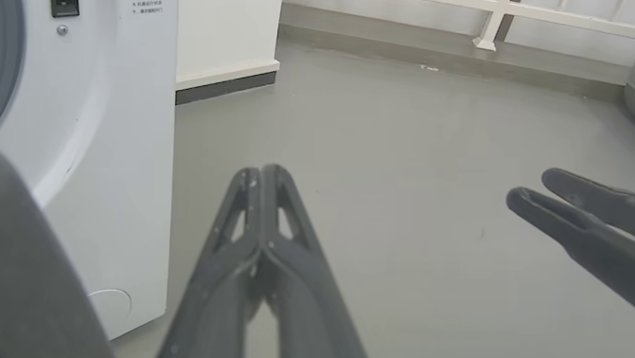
From the viewpoint of this photo, the point at 495,39 is 65.3 inches away.
From the viewpoint of this photo, the point at 448,277 is 34.8 inches away.
From the viewpoint of this photo, the point at 278,128 is 46.5 inches away.
